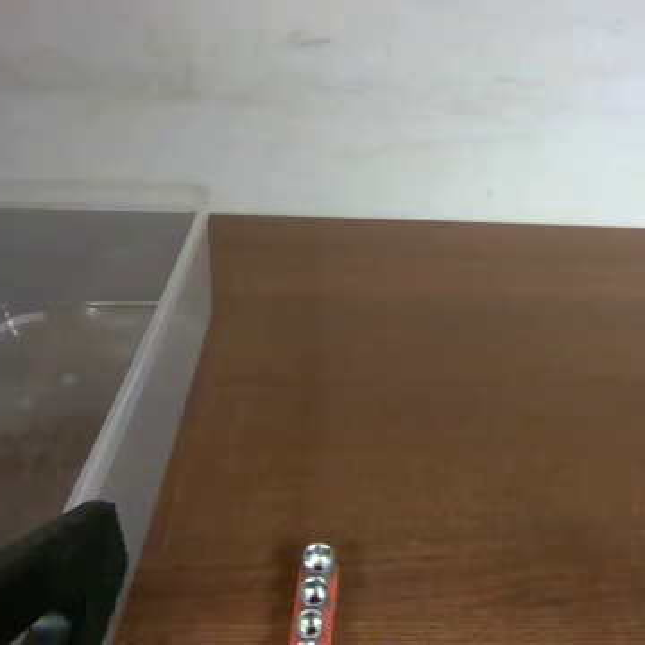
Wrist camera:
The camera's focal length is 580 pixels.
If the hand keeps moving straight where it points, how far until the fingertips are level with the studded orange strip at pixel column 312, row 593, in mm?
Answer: About 110 millimeters, forward only.
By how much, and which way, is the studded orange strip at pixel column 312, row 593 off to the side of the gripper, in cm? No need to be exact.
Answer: Looks like 4 centimeters left.
